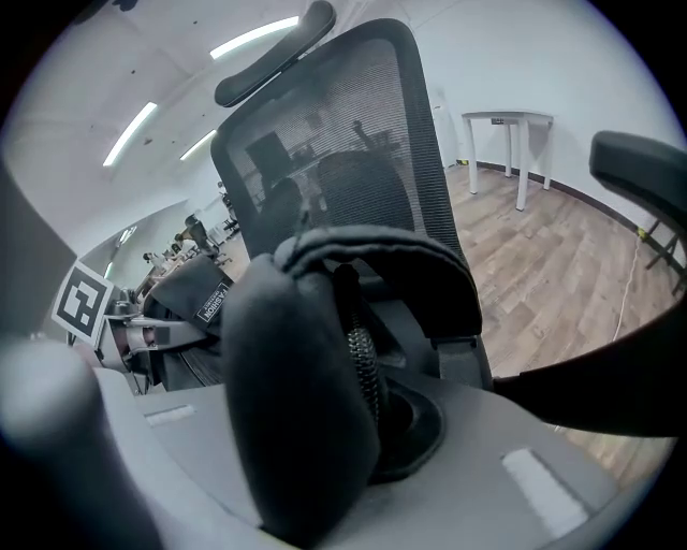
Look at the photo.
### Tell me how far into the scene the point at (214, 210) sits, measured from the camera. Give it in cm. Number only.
456.6

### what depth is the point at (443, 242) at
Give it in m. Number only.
0.221

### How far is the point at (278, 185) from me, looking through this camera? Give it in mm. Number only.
284

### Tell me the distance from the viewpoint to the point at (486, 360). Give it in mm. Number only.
179

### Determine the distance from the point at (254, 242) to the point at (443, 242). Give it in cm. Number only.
38.9

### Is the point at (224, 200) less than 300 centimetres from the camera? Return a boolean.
False

